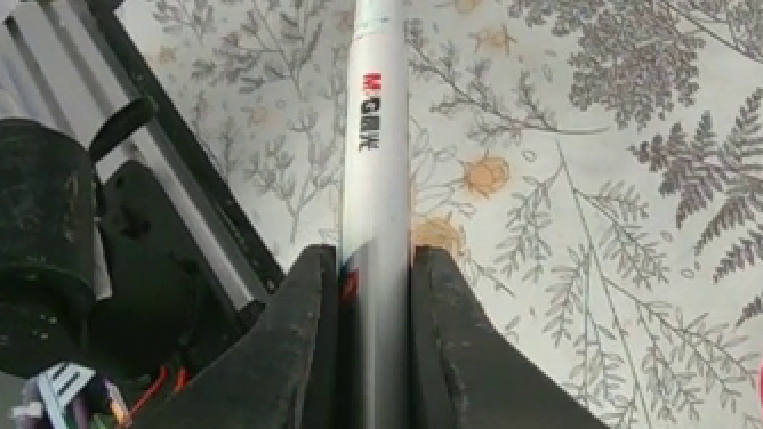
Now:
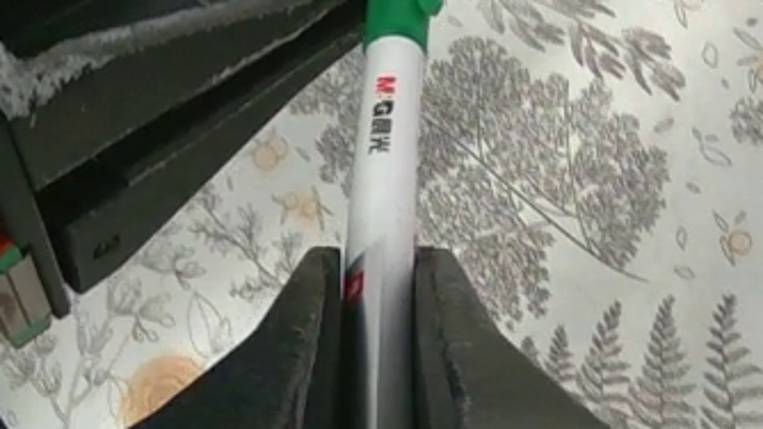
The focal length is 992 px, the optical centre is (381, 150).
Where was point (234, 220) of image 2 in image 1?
[436, 54]
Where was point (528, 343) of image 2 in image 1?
[678, 127]
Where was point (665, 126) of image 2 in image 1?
out of view
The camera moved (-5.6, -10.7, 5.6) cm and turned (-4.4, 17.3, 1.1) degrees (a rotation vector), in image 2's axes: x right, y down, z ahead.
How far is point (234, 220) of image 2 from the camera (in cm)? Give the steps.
In image 1: (436, 54)
Lens distortion: small
Corrected for the turn = (436, 54) rotated by (4.4, -17.3, -1.1) degrees = (127, -26)
Disparity in y = -26 - 220 = -246 px
Pixels from centre = -26 - 150 = -176 px
Depth = (focal length * move down - pixels from centre * move ahead) / disparity = (992 * (-10.7) - (-176) * 5.6) / (-246) = (-10614.4 - (-985.6)) / (-246) = -9628.8 / (-246) = 39.1 cm
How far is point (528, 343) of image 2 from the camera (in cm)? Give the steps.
In image 1: (678, 127)
Lens distortion: small
Corrected for the turn = (678, 127) rotated by (4.4, -17.3, -1.1) degrees = (369, 50)
Disparity in y = 50 - 343 = -293 px
Pixels from centre = 50 - 150 = -100 px
Depth = (focal length * move down - pixels from centre * move ahead) / disparity = (992 * (-10.7) - (-100) * 5.6) / (-293) = (-10614.4 - (-560)) / (-293) = -10054.4 / (-293) = 34.3 cm
